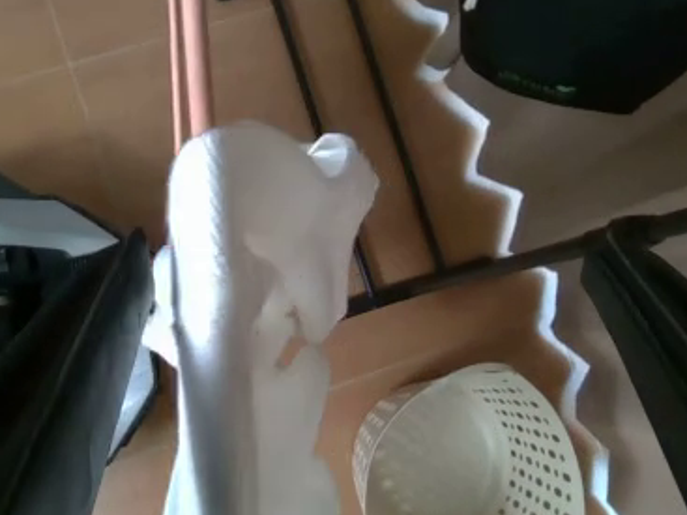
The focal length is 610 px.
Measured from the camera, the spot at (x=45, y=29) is 1.25 m away.
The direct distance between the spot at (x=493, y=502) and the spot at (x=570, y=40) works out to 0.92 m.
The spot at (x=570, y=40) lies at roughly 0.61 m from the camera.
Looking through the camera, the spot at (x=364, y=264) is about 1.24 m away.
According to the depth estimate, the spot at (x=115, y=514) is 1.15 m from the camera.
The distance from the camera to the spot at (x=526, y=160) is 1.17 m.
